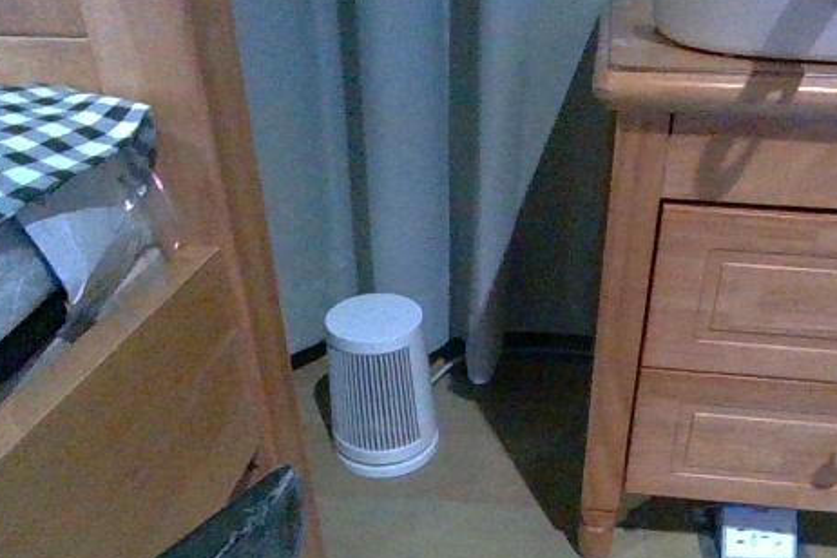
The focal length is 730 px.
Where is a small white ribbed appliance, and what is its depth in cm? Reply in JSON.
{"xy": [381, 383], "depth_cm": 82.1}
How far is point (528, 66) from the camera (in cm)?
81.1
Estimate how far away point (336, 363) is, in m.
0.829
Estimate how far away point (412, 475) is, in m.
0.873
